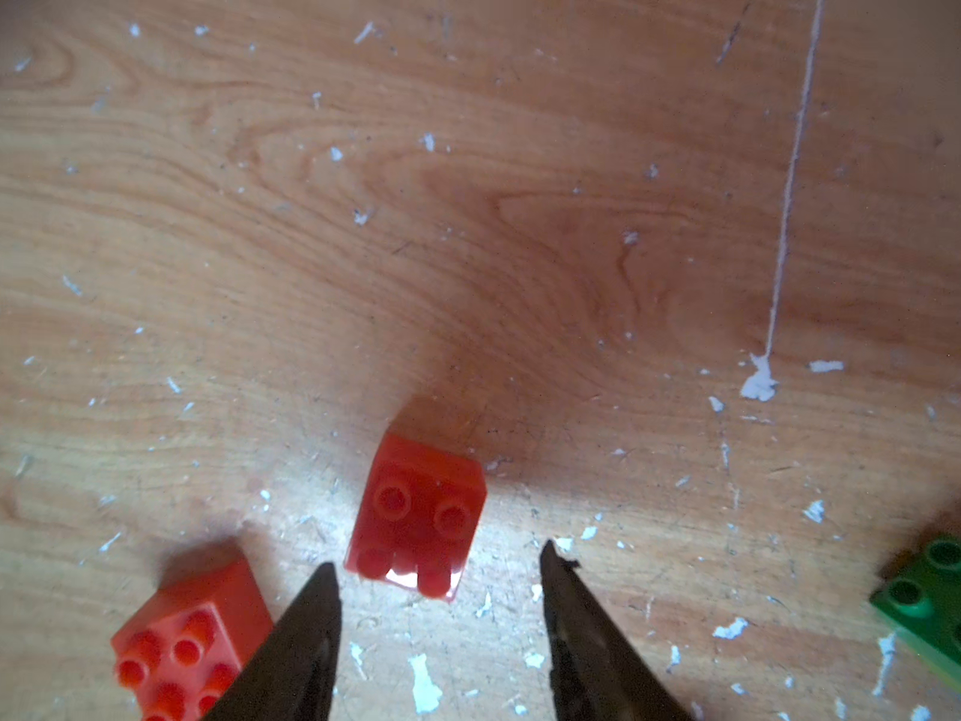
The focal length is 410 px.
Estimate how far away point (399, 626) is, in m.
0.131
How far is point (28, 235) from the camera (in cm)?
11.9
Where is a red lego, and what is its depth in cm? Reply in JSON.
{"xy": [425, 494], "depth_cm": 10.5}
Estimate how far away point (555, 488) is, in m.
0.126
